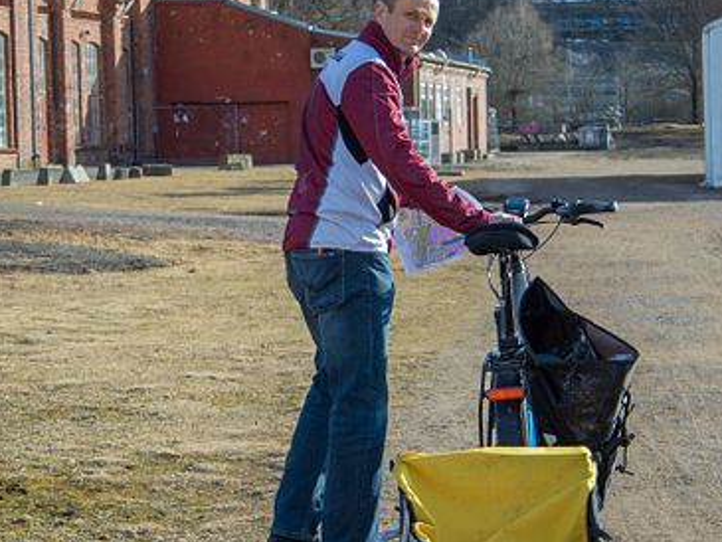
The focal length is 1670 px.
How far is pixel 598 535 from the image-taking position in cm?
449

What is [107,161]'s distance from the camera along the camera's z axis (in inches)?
2151

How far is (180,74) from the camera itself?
5899cm

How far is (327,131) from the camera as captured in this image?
5345 millimetres

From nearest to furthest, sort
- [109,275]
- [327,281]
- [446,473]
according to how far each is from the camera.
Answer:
[446,473] → [327,281] → [109,275]

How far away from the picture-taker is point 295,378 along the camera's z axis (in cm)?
1085

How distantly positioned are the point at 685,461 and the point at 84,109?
4657 cm

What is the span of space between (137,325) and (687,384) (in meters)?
5.48

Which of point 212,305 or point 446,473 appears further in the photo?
point 212,305

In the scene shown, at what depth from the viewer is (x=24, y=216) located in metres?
26.4

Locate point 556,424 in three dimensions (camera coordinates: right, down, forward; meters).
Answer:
(0.59, 0.46, 5.00)

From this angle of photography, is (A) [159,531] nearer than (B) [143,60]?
Yes

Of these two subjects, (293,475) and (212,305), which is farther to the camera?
(212,305)

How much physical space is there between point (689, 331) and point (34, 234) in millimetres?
12808

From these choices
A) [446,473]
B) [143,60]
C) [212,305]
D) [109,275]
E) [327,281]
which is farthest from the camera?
[143,60]

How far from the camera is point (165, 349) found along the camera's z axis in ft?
40.9

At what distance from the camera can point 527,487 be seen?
4.47 m

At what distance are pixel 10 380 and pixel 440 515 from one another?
6754 millimetres

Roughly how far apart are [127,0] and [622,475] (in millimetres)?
50884

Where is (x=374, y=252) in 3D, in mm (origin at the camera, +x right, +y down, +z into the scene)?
(44, -61, 5359)

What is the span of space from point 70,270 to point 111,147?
36.8 m

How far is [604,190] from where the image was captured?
38443 millimetres

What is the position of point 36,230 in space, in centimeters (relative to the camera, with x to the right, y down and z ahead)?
(-466, -58, 2391)
